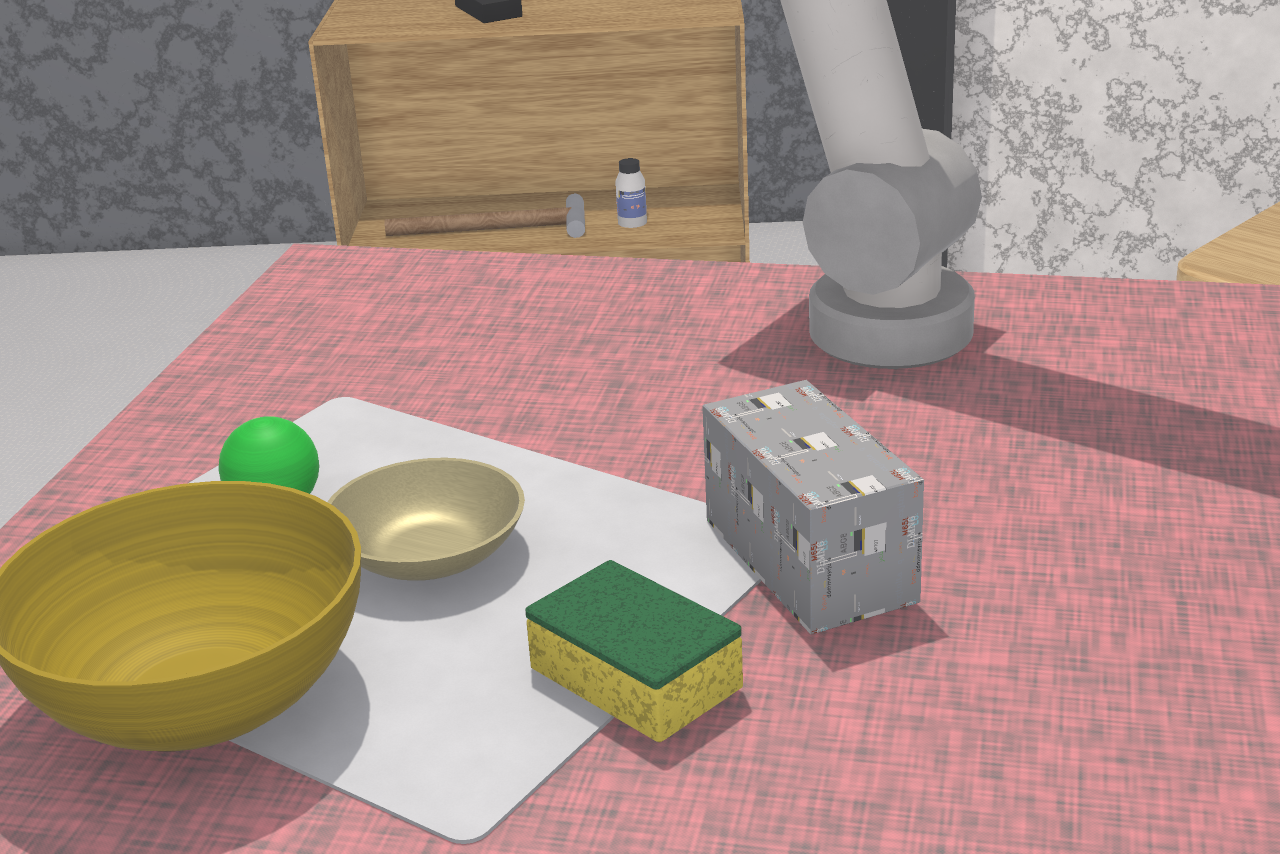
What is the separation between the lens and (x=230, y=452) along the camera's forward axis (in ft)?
3.251

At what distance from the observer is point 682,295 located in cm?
127.0

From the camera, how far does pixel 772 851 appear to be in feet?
2.463

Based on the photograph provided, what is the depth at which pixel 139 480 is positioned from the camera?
1.068 metres

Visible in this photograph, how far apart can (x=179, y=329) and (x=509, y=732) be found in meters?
2.428

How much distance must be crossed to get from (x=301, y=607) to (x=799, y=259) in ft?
7.994

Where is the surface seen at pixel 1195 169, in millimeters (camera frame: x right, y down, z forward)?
(786, -364, 2488)

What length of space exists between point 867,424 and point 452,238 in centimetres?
156.2

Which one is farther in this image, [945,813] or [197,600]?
[197,600]

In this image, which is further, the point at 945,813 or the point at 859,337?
the point at 859,337

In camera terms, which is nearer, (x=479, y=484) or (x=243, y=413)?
(x=479, y=484)

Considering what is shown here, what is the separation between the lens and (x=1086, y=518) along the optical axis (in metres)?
0.974

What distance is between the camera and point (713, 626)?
2.731 feet

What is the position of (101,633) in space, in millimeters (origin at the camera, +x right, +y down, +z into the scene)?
(-271, 104, 885)

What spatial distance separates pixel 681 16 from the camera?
7.827 ft

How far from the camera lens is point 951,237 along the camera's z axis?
3.750ft

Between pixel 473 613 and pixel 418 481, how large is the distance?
0.379ft
